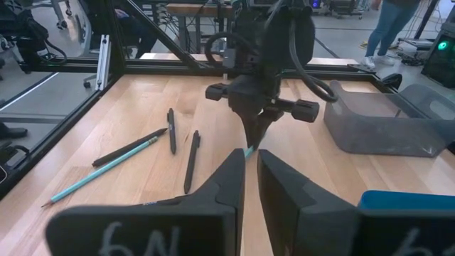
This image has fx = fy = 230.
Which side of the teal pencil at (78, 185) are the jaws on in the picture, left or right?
right

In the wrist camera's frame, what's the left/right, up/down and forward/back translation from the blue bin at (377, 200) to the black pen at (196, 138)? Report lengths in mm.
225 mm left, 61 mm up, 169 mm forward

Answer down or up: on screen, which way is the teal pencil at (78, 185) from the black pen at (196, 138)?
down

